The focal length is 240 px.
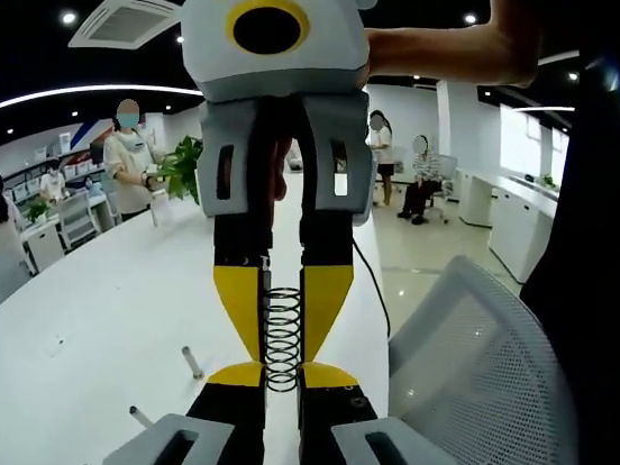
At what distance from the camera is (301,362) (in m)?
0.098

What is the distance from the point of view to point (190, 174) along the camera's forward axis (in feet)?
2.202

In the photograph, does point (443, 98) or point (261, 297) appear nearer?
point (261, 297)

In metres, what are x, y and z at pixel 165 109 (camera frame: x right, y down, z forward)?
(-3.919, -3.607, 5.142)

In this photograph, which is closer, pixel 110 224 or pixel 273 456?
pixel 273 456

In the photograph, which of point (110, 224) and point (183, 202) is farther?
point (110, 224)

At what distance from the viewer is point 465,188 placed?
3.139 m

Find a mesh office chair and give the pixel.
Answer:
(494,354)

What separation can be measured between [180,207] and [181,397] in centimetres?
112.3

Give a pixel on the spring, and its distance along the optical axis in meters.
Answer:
(284,337), 0.098 meters

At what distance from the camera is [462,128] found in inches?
140.15

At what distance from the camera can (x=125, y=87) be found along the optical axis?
2.703m

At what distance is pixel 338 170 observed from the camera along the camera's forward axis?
0.338 ft

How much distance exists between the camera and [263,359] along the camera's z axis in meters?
0.096

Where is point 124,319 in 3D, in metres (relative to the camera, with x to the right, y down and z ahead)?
(-0.364, 0.166, 0.338)

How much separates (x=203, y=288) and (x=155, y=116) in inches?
276.94

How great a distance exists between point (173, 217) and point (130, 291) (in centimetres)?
61.3

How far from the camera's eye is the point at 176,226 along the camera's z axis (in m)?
0.839

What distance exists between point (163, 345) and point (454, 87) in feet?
17.416
